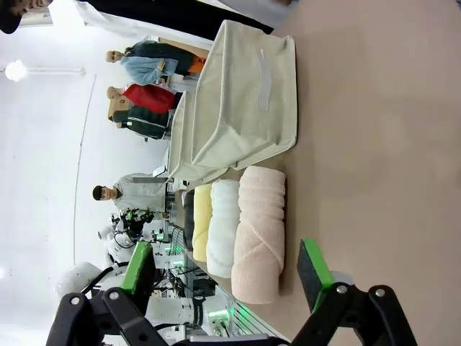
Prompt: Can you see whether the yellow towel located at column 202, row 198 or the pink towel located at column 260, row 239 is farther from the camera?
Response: yellow towel

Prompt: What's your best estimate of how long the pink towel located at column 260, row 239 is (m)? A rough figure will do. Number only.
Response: 0.22

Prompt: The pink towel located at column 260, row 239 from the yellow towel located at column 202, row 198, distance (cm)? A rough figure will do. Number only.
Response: 35

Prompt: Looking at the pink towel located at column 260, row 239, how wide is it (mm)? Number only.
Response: 75

